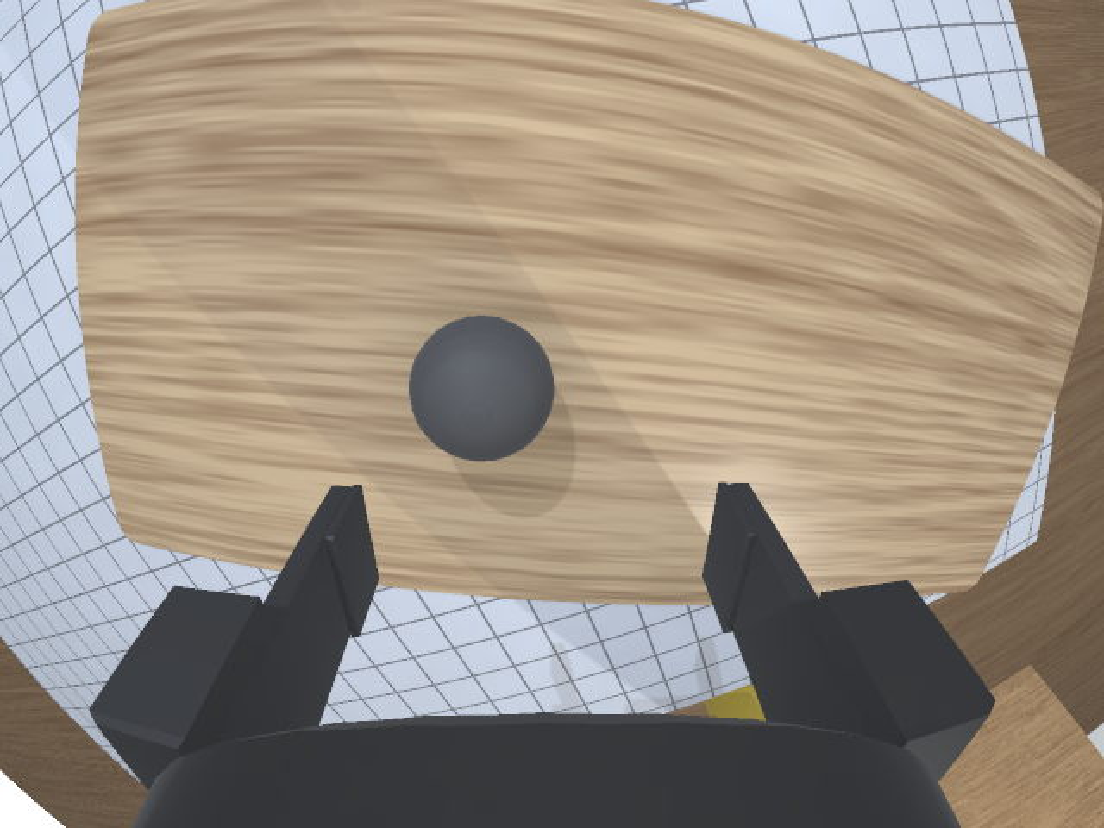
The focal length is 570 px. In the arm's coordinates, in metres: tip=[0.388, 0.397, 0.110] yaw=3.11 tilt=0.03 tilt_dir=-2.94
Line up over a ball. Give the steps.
Ball: at (482, 388)
Where the gripper would land: (529, 373)
Offset right in the image: about -0.017 m
Offset up in the image: about -0.003 m
Image right, in the arm's axes = (cos(yaw), sin(yaw)) = (cos(3.11), sin(3.11)) = (-1.000, 0.032)
Image up, in the arm's axes = (-sin(yaw), cos(yaw)) = (-0.032, -1.000)
Move = offset right * image right + offset up * image up = -0.017 * (-1.000, 0.032) + (-0.003) * (-0.032, -1.000) = (0.017, 0.002) m
New position = tip + move = (0.388, 0.397) + (0.017, 0.002) = (0.405, 0.399) m
Length of the move = sqrt(0.017^2 + 0.002^2) = 0.017 m
Already lined up (within 0.02 m)? 0.017 < 0.02, so yes
